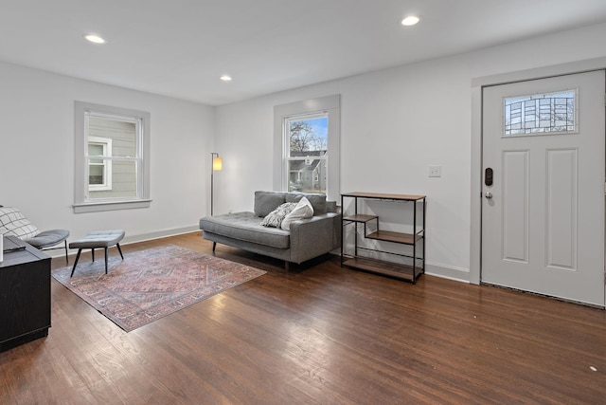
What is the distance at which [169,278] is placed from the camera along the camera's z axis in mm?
3340

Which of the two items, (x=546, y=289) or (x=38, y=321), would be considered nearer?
(x=38, y=321)

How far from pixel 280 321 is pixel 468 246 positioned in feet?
7.31

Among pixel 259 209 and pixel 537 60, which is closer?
pixel 537 60

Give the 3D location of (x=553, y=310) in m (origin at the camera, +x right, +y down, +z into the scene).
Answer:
(2.17, 0.94, 2.62)

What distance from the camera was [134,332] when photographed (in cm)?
222

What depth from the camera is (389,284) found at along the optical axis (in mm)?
3260

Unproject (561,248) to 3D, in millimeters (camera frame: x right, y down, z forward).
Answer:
(2418, 433, 2818)

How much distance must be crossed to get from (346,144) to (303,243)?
1.53 m

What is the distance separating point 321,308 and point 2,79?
183 inches

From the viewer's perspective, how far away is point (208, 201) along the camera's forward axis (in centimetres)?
622

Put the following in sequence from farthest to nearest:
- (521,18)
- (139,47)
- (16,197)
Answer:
(16,197) → (139,47) → (521,18)

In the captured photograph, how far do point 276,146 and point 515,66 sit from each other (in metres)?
3.28

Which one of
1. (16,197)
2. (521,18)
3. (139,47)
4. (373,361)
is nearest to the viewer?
(373,361)

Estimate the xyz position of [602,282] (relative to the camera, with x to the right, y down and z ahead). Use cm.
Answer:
(264, 70, 266)

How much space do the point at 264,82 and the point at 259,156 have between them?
1.32 m

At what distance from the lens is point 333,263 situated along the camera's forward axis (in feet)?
13.2

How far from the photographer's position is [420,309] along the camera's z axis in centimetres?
263

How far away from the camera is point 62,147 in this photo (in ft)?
13.8

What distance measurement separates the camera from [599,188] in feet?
8.66

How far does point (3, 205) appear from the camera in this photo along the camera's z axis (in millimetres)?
3734

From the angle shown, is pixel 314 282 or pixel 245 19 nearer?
pixel 245 19

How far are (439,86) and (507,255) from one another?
6.42 ft
